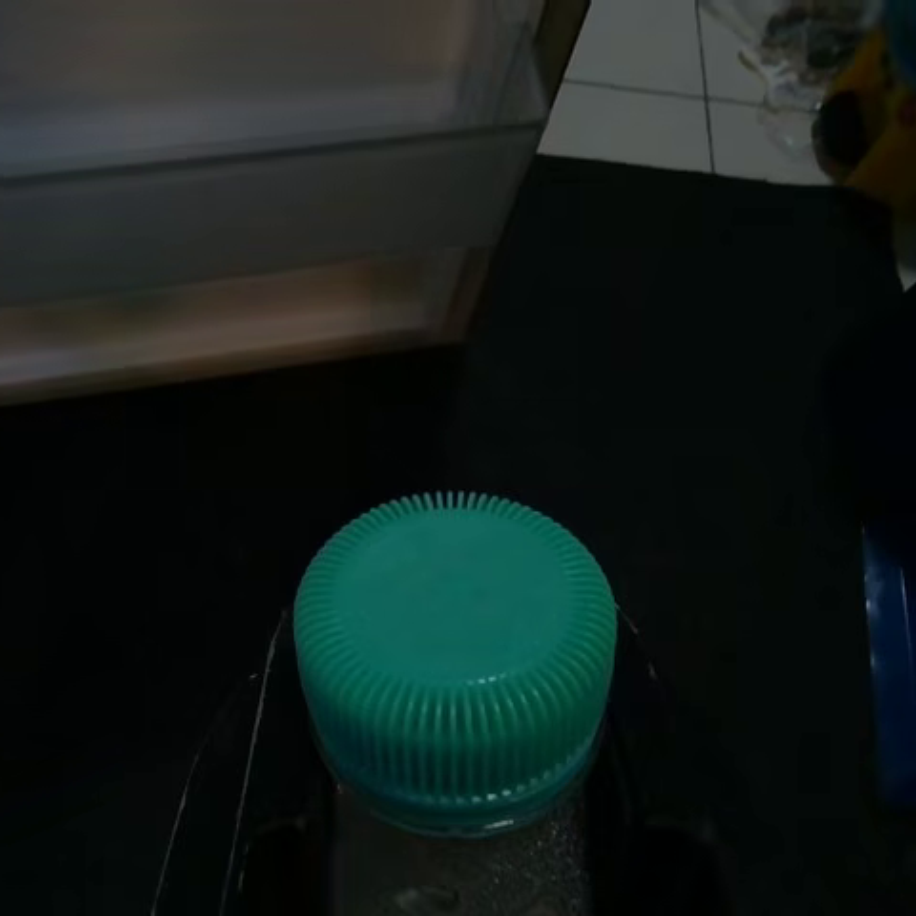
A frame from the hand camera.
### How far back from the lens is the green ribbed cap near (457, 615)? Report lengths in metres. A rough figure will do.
That's 0.07 metres.

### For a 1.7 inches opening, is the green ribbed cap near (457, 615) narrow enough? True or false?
True.

